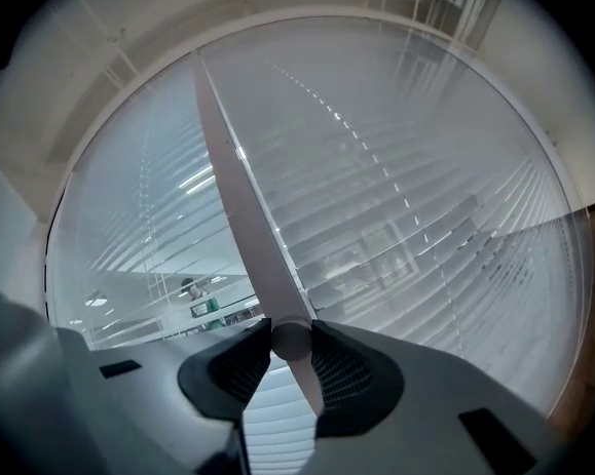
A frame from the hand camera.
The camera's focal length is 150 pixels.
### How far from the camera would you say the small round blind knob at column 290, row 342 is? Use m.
Roughly 0.099 m from the viewpoint.

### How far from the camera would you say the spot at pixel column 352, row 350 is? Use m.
Roughly 0.060 m from the viewpoint.

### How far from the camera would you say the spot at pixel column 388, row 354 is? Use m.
Roughly 0.049 m from the viewpoint.

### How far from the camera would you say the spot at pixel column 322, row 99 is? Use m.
Roughly 0.178 m from the viewpoint.

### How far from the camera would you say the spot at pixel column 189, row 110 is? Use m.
Roughly 0.219 m from the viewpoint.

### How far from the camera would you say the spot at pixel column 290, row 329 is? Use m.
Roughly 0.100 m from the viewpoint.

